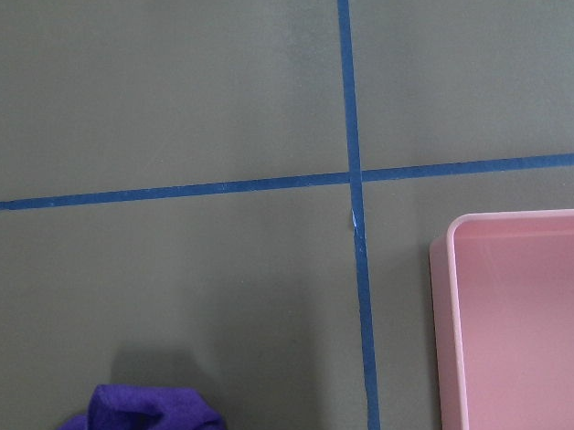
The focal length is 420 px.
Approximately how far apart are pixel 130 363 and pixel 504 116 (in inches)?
15.72

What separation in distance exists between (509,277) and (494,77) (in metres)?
0.17

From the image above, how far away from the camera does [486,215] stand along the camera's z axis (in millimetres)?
258

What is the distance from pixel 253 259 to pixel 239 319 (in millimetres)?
54

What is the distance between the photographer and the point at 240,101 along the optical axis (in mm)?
396

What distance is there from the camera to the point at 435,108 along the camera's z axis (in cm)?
37.2

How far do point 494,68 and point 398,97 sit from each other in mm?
85

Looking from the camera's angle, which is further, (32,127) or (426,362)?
(32,127)

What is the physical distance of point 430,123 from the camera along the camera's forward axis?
0.37 metres

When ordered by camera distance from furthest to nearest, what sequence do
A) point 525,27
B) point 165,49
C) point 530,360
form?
point 165,49 → point 525,27 → point 530,360

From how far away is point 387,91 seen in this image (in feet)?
1.24

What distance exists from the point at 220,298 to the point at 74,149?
0.21 meters

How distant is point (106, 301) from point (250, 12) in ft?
1.00

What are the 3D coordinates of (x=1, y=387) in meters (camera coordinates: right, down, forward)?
(-0.272, 0.165, 0.401)

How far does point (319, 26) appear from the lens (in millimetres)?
393

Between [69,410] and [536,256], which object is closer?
[536,256]

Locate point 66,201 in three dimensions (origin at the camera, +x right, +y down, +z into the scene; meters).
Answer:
(-0.214, -0.013, 0.410)

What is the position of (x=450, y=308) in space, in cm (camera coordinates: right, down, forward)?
(10.3, 5.9, 26.8)

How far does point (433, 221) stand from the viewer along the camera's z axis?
1.192 ft

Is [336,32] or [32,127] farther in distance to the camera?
[32,127]

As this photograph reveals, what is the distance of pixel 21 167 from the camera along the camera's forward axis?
41.9 cm

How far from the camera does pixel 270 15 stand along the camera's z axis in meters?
0.40

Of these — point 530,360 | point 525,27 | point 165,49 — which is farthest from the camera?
point 165,49
